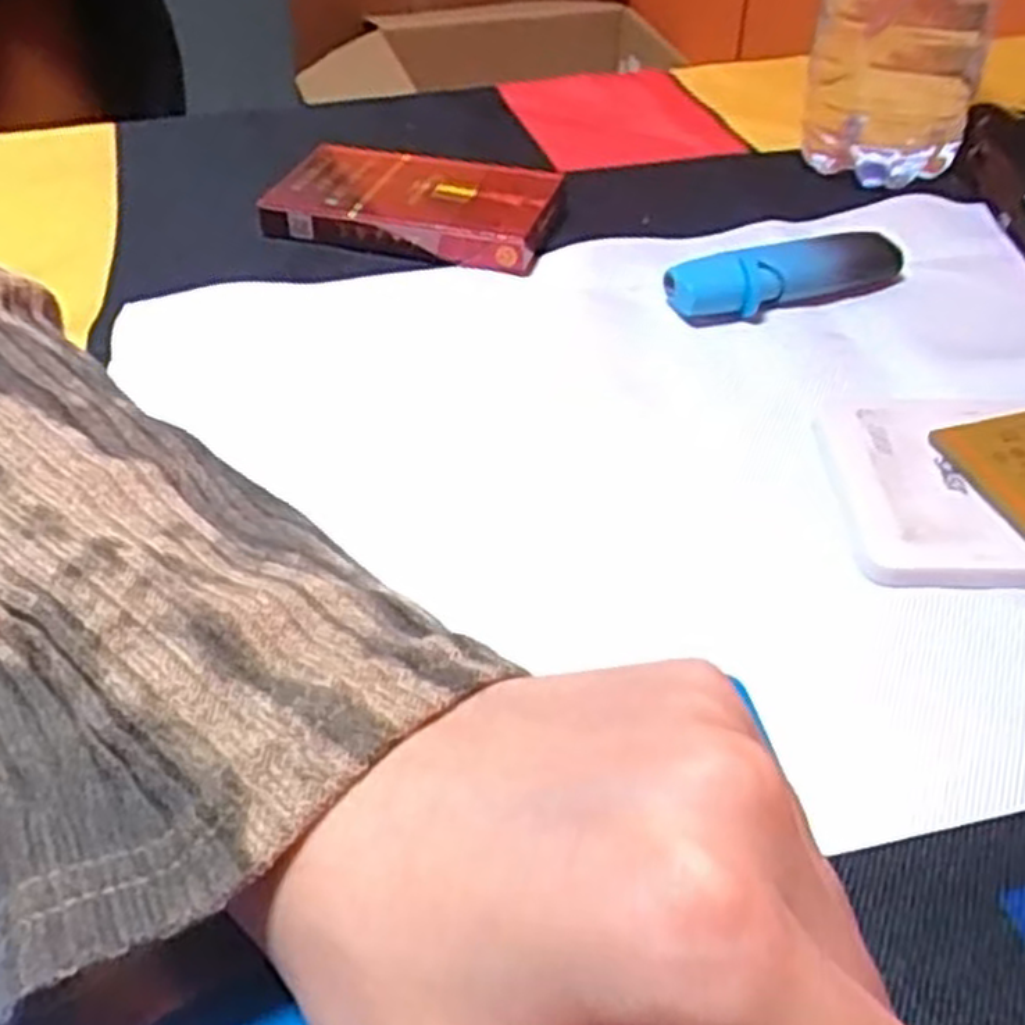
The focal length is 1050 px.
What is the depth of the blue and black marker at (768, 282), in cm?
35.1
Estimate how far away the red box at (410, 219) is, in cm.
38.6
